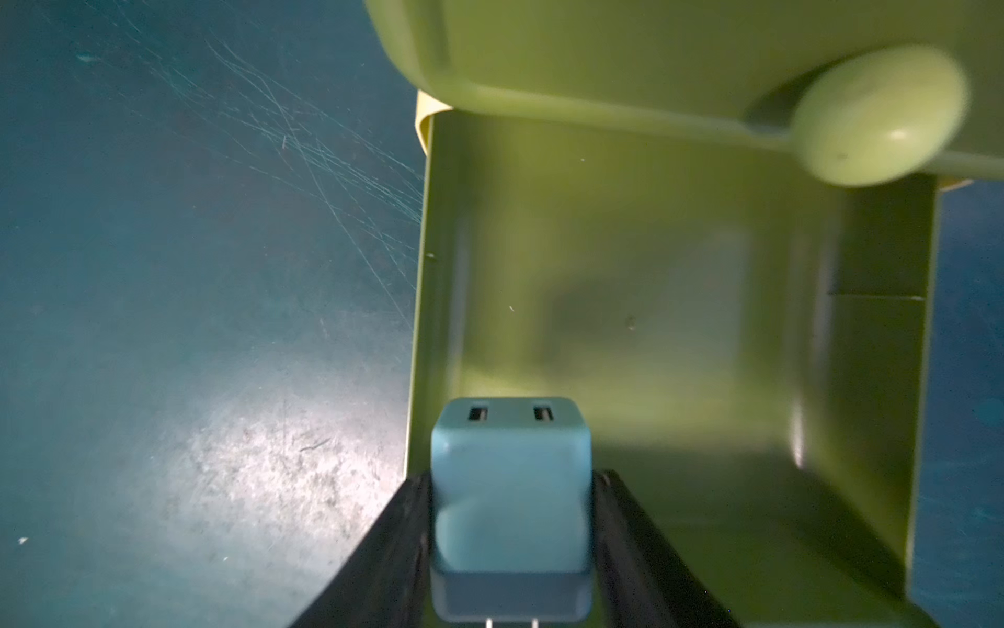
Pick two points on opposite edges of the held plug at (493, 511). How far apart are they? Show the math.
True span: about 3.7 cm
Edges: (433, 512), (590, 511)
Apparent span = sqrt((590 - 433)^2 + (512 - 511)^2) = 157 px
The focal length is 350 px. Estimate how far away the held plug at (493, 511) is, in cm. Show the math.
Distance from the camera = focal length * true span / apparent span = 350 * 3.7 / 157 = 8.2 cm
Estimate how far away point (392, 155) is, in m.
0.170
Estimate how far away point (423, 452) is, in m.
0.146
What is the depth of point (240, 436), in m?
0.163
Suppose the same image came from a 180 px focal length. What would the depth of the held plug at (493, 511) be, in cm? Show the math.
Distance from the camera = focal length * true span / apparent span = 180 * 3.7 / 157 = 4.2 cm
